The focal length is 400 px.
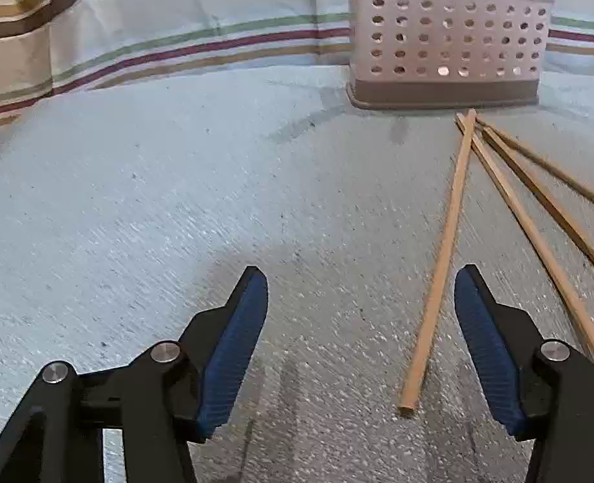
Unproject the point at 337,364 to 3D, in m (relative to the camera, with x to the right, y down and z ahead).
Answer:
(0.014, 0.048, 0.148)

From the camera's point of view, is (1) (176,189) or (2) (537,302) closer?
(2) (537,302)

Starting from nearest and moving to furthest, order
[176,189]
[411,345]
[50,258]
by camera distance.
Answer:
1. [411,345]
2. [50,258]
3. [176,189]

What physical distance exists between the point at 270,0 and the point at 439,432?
49.7cm

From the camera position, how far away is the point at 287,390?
0.465ft

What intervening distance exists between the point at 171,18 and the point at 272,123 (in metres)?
0.305

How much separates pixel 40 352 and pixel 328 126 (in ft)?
0.803

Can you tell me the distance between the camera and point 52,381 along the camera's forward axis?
0.072 meters

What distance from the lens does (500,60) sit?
282 mm

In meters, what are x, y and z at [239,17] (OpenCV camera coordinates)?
(-0.085, -0.286, 0.458)

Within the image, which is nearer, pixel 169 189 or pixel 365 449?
pixel 365 449

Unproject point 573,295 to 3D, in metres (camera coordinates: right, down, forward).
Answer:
(0.123, 0.030, 0.148)

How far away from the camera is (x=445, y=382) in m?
0.136

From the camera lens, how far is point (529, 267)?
0.554ft

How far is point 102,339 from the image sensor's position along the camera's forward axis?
0.162 meters

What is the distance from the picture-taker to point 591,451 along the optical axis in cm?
4.7

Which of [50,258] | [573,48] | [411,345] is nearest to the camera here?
[411,345]

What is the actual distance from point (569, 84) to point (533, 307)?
0.336 metres

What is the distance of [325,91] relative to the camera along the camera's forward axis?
0.341m

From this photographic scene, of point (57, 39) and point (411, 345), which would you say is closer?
point (411, 345)

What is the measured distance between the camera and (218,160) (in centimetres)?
26.6

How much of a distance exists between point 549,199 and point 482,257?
0.220 feet

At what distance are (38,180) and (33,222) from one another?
0.061m
